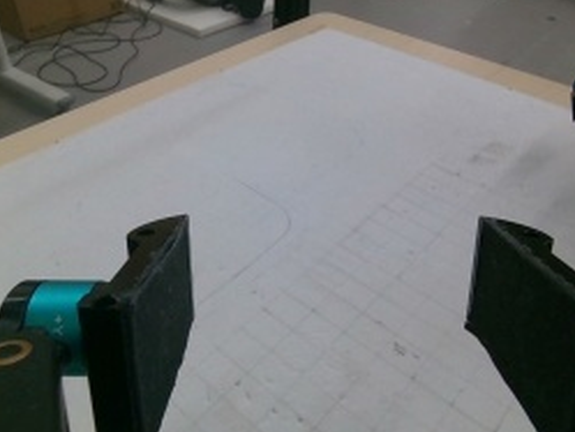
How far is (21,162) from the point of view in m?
0.417

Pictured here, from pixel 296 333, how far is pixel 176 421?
8.4 centimetres

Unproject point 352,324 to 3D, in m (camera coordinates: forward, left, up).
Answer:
(0.304, -0.039, -0.066)

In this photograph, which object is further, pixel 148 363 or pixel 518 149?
pixel 518 149

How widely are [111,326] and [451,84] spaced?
0.561 m

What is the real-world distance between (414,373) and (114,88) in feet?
5.996

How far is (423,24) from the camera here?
2.504 m

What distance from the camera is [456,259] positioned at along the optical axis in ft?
1.153

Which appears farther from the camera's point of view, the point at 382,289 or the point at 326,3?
the point at 326,3

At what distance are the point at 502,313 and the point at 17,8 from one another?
8.067 ft

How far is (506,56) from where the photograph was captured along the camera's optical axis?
2251 millimetres

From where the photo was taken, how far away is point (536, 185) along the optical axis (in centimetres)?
42.3

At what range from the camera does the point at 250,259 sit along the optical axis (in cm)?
34.2

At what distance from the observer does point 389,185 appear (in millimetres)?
414

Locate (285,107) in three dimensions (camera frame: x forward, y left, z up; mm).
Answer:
(506, 2, 109)

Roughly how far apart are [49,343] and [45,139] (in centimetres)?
43.6

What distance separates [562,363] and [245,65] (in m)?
0.546

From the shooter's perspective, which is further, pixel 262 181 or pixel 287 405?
pixel 262 181

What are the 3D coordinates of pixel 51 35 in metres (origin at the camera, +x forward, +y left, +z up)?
(2.223, 1.042, 0.797)

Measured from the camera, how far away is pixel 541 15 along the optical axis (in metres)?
2.694

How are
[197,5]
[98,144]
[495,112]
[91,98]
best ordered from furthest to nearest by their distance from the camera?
[197,5] > [91,98] > [495,112] > [98,144]

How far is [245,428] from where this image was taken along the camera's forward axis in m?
0.251

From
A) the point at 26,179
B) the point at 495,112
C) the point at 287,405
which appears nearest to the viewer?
the point at 287,405
